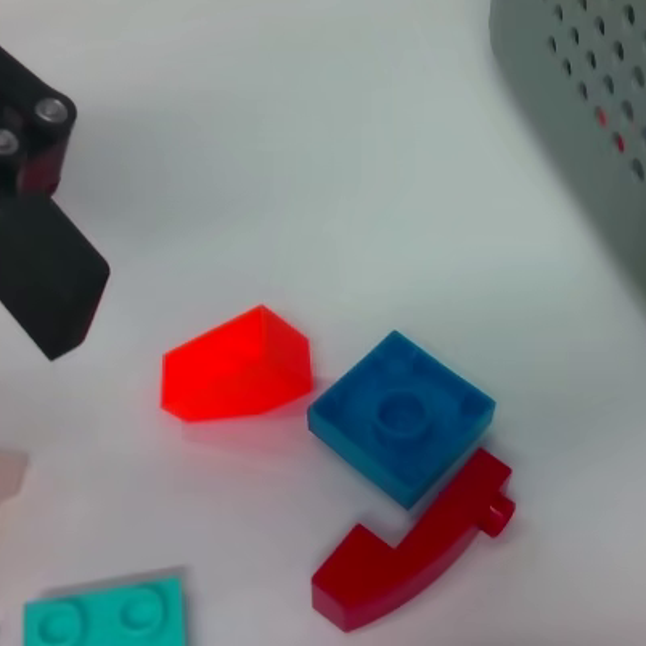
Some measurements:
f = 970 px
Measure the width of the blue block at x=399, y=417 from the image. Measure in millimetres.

34 mm wide.

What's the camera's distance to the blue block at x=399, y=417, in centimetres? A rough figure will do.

The depth is 23 cm.

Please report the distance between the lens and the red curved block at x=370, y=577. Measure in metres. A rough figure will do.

Looks like 0.20 m.

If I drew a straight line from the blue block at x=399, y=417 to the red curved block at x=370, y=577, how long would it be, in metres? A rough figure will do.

0.04 m

